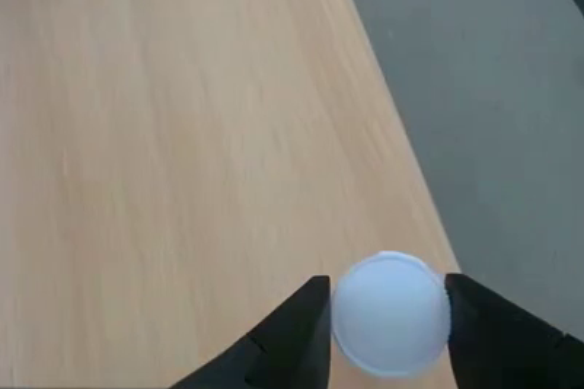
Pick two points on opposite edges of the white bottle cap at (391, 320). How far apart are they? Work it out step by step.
True span ≈ 2.7 cm
Edges: (391, 252), (391, 376)
Span in the image = 376 − 252 = 124 px
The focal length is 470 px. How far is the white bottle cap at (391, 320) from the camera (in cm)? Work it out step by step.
Distance from the camera = focal length × true span / span in the image = 470 × 2.7 / 124 = 10.2 cm
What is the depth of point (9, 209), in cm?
16.3
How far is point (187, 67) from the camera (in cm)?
18.7
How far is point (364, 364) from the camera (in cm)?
10.2
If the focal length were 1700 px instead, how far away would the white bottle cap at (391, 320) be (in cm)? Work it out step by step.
Distance from the camera = focal length × true span / span in the image = 1700 × 2.7 / 124 = 37.0 cm
